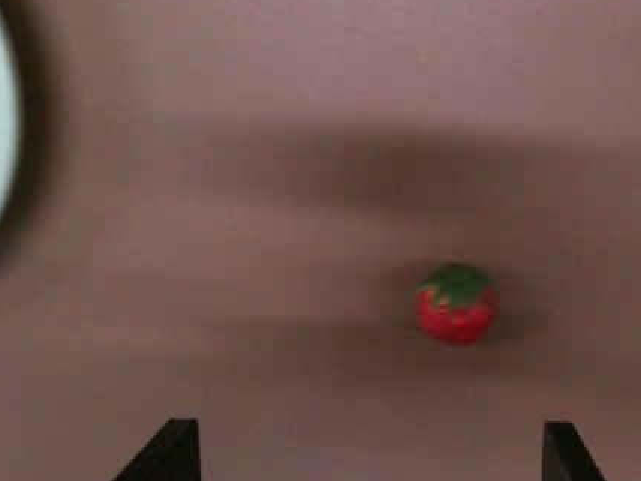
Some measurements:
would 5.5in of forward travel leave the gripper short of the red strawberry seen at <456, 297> no
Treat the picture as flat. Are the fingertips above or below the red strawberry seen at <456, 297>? below
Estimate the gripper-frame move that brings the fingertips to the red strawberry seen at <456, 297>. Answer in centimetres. 2.9cm to the right, 2.3cm up, 7.0cm forward
